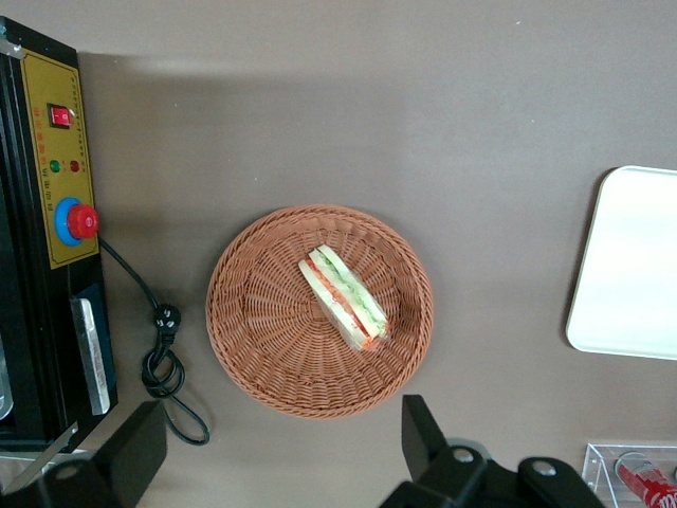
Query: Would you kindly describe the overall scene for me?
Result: A round woven basket holding a sandwich sits on a plain grey surface. On the left is a black machine with a yellow control panel and a coiled black power cord, and on the right is a white tray. A clear container with a red can is at the lower right, and dark gripper parts show along the bottom edge.
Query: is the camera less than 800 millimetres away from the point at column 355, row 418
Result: yes
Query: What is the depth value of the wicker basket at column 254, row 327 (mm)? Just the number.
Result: 580
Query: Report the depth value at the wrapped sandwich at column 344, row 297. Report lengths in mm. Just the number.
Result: 486
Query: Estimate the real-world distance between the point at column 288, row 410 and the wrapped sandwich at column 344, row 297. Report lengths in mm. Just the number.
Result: 192
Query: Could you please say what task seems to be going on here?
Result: The gripper seems to be either picking up the sandwich from the woven basket or having just placed it there.
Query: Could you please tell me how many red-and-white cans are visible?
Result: There is one red-and-white can, partly in view.
